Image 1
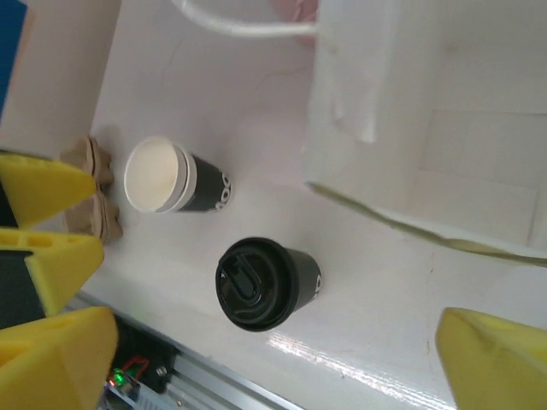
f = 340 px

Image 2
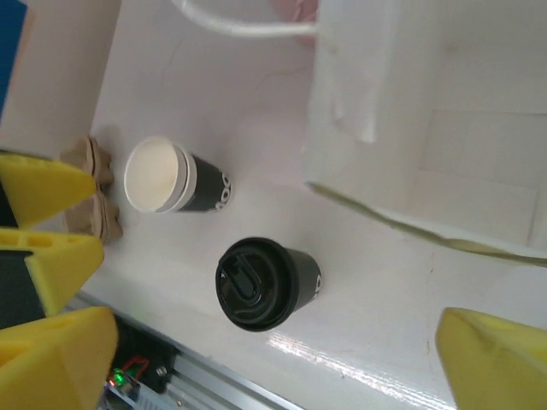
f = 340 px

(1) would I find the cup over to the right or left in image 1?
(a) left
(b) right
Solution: (a) left
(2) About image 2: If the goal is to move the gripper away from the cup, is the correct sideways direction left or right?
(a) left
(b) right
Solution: (b) right
